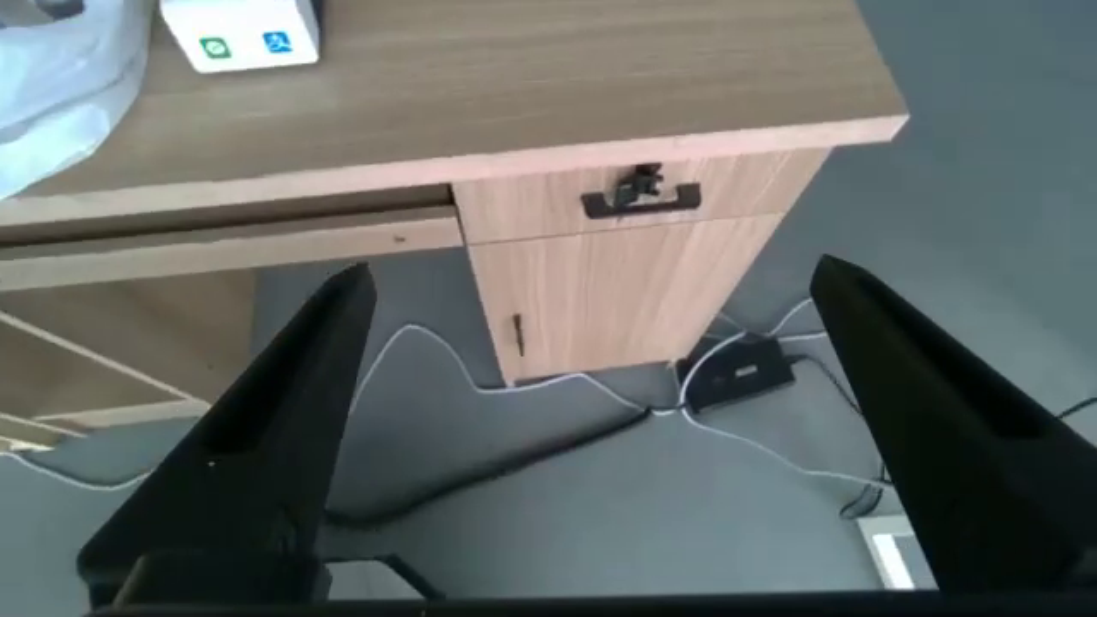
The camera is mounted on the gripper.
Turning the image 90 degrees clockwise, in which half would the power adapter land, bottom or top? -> Bottom.
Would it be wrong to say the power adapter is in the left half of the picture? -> Yes.
